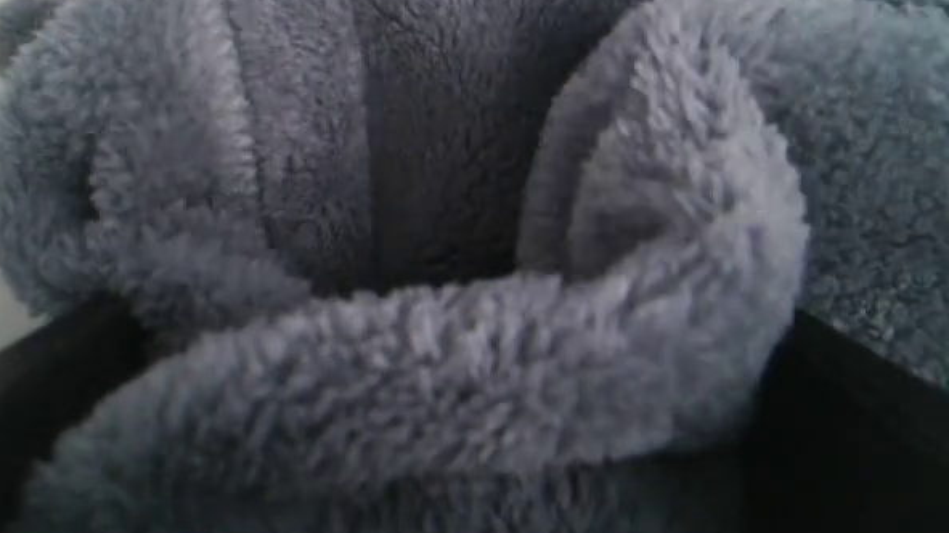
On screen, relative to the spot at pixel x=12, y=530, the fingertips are higher.
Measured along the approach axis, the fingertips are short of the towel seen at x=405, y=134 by 1.9 in.
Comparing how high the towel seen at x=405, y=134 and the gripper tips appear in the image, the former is higher.
